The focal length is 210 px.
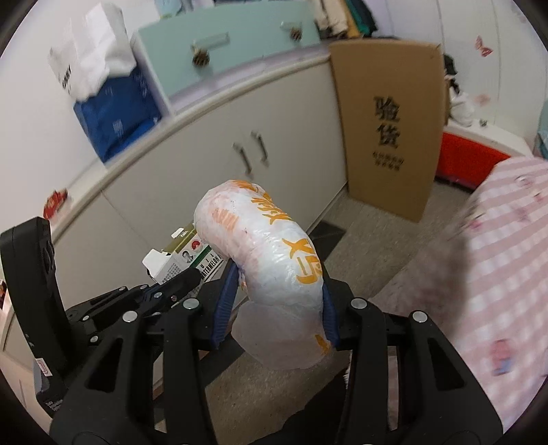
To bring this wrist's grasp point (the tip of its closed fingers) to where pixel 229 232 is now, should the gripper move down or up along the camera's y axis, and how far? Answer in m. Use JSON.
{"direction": "up", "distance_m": 0.025}

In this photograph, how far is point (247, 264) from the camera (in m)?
0.099

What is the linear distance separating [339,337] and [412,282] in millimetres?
253

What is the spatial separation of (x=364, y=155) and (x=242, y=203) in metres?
0.927

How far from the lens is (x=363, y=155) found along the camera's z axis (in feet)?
2.949

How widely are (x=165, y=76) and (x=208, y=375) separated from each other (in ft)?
3.532

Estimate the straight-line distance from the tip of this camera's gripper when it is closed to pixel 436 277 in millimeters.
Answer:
186

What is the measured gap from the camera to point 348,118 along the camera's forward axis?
0.815 metres

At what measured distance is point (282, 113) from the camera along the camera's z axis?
0.629 meters

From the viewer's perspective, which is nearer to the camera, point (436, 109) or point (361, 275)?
point (436, 109)

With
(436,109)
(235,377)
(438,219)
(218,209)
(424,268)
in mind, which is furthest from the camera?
(438,219)

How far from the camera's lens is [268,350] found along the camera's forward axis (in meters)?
0.093

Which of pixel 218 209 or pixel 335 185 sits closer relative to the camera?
pixel 218 209

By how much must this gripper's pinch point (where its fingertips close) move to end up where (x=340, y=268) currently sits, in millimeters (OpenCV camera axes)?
(285, 220, 748)

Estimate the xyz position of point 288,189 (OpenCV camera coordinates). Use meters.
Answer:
(0.048, -0.081, 0.784)

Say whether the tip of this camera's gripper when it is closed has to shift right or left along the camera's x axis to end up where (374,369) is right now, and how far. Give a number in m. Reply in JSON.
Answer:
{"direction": "right", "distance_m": 0.027}

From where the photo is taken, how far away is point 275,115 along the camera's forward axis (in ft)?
2.003

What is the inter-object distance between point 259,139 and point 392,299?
0.523 metres

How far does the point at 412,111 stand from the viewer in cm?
59.1

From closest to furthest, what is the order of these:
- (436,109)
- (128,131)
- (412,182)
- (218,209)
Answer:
(218,209), (128,131), (436,109), (412,182)

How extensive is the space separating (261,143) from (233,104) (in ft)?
0.481

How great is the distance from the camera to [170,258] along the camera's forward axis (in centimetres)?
14.1

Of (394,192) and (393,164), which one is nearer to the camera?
(393,164)

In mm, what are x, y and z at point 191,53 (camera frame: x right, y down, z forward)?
(-234, -437, 433)

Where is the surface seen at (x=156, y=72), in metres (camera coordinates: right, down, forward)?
(-0.313, -0.362, 0.397)

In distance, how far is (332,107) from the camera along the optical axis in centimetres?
80.3

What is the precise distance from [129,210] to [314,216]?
80.0 cm
